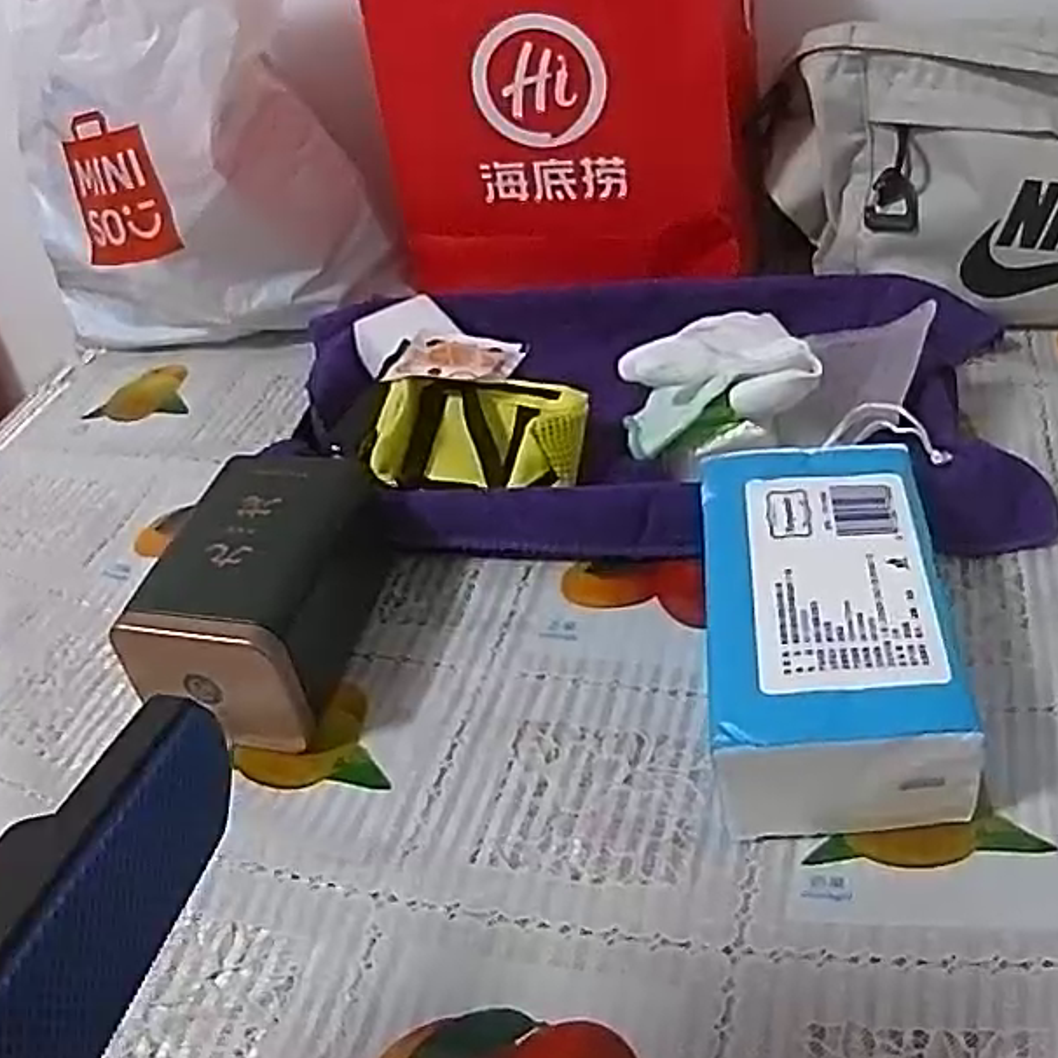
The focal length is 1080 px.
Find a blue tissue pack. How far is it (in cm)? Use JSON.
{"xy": [833, 667], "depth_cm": 35.1}
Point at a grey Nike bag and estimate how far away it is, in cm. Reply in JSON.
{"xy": [1057, 171], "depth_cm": 59.6}
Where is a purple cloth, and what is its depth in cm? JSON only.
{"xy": [989, 503], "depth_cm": 47.3}
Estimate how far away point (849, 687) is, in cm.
34.3
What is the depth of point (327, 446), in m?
0.549
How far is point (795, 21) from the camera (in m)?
0.716
